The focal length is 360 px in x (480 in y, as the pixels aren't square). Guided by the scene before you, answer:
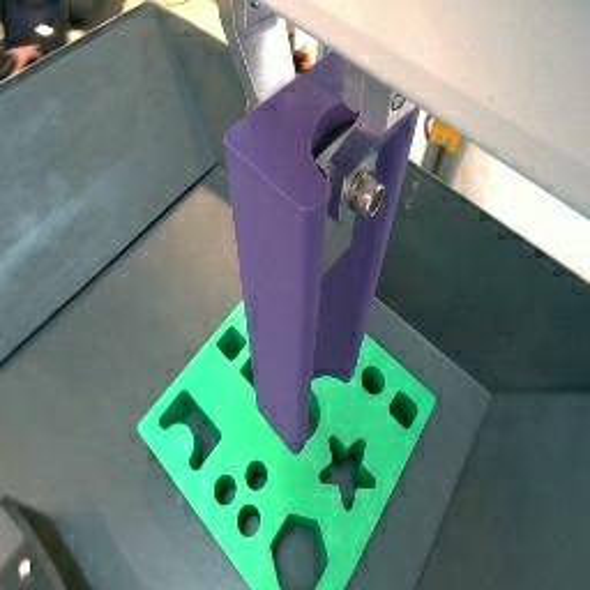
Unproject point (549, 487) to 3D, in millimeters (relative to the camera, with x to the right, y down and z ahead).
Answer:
(245, 135, 334)

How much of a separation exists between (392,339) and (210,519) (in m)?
0.278

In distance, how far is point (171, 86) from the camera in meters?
0.565

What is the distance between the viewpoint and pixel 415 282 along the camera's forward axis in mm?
458

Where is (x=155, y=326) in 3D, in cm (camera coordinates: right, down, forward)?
(-17.8, 3.1, 48.1)

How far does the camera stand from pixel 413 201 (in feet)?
1.387

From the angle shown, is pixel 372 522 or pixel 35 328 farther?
pixel 35 328

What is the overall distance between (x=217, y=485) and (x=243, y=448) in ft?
0.118

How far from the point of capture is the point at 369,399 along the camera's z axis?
390mm

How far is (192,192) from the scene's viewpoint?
23.15 inches

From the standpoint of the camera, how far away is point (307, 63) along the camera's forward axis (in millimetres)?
485

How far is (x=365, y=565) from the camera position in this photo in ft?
1.200

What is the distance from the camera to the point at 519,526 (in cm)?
32.9

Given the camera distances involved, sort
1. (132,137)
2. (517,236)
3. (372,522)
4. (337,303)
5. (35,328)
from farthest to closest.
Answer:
(132,137)
(35,328)
(517,236)
(372,522)
(337,303)

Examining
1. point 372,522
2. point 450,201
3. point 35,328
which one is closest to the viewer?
point 372,522

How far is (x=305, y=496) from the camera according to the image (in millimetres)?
347

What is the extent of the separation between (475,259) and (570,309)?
0.094m

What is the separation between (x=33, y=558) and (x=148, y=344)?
0.658 feet

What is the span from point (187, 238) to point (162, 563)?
1.073ft

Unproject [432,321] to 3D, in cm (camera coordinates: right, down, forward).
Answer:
(18.6, 2.6, 46.3)

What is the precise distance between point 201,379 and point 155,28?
0.420 m

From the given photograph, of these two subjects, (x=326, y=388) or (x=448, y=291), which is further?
(x=448, y=291)

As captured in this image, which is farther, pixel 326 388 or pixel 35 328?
pixel 35 328
